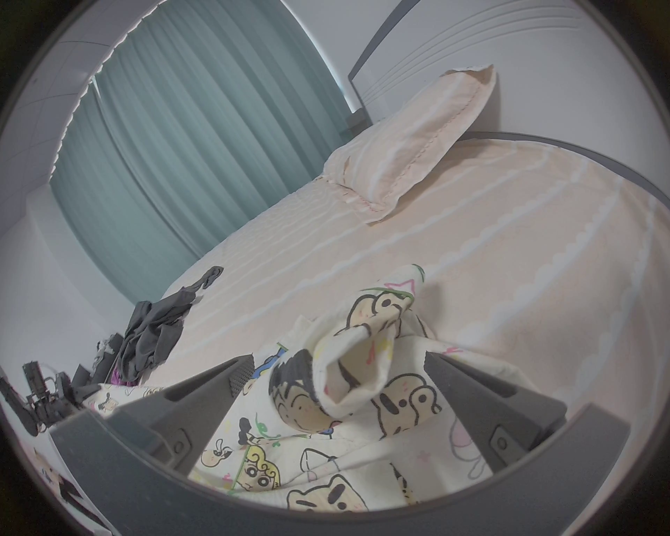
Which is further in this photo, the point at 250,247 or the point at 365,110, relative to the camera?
the point at 365,110

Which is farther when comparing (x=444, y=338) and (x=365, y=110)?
(x=365, y=110)

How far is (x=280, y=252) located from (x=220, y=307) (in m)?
0.177

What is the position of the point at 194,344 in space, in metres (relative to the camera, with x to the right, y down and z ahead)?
(-0.278, 0.150, 0.287)

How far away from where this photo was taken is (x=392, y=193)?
0.943 feet

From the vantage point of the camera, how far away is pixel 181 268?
4.878ft

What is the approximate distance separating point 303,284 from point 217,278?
42.3 cm

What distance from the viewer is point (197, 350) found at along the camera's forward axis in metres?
0.265

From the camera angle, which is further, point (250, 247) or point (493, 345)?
point (250, 247)

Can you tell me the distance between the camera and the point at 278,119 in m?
1.041

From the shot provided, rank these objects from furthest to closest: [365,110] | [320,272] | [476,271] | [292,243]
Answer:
[365,110] > [292,243] > [320,272] > [476,271]

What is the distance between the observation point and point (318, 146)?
4.016 feet

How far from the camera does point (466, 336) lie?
10.8 cm

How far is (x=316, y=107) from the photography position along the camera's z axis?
1055 mm

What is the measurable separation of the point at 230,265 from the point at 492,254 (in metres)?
0.627

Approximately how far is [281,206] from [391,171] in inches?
27.11

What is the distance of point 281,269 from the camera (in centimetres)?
31.9

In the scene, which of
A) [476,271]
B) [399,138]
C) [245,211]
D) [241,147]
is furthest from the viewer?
[245,211]

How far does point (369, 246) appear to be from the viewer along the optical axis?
24.2cm

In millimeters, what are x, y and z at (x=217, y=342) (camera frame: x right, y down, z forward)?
(-189, 121, 250)

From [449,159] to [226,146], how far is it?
1.442 metres

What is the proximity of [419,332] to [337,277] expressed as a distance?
131 mm

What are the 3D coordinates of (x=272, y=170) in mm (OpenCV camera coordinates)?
(-467, -739, 1227)
